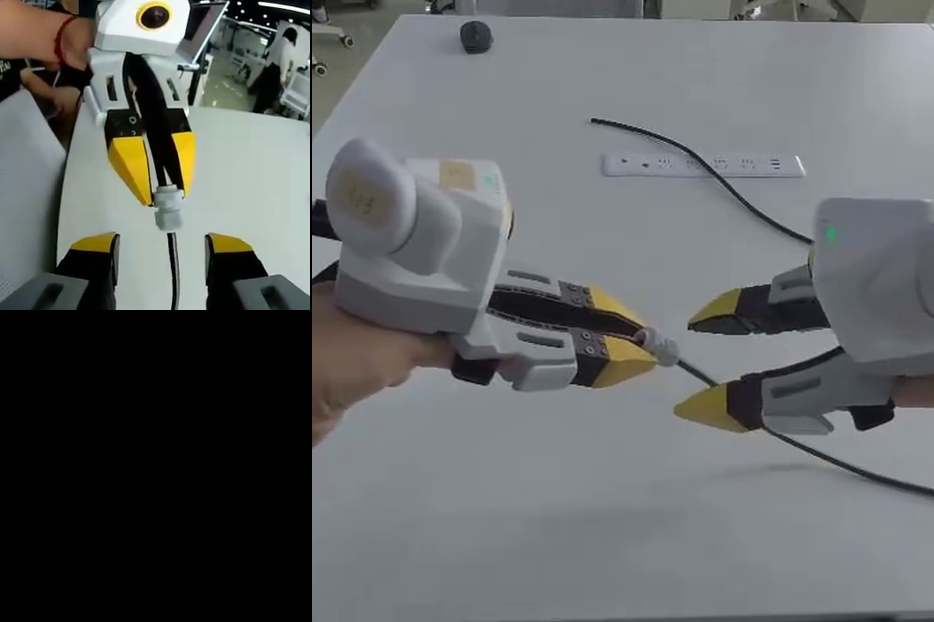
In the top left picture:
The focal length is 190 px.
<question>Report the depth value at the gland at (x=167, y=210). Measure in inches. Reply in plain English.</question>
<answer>The gland at (x=167, y=210) has a depth from the camera of 4.7 inches.</answer>
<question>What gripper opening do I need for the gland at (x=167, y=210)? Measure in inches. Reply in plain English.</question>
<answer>The gland at (x=167, y=210) measures 0.7 inches across.</answer>
